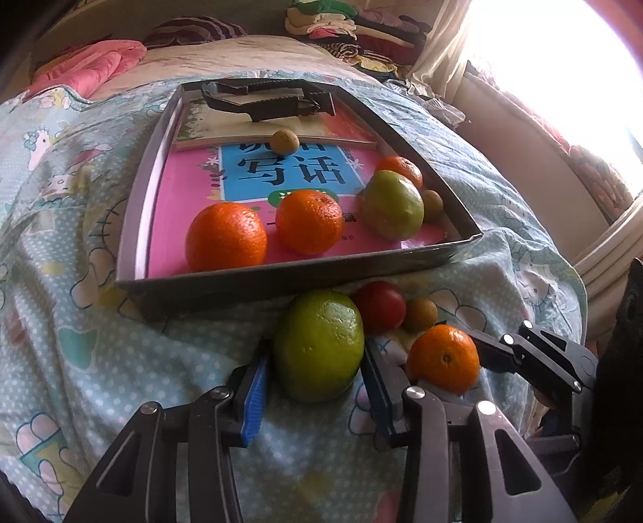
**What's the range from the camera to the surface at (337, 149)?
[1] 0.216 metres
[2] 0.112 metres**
1

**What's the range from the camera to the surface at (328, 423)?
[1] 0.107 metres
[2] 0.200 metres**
1

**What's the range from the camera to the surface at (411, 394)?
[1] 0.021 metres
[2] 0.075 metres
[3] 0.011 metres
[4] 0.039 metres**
2

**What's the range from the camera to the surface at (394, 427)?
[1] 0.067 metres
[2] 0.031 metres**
1

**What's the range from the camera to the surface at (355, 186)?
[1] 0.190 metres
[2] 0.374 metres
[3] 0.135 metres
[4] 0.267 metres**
1

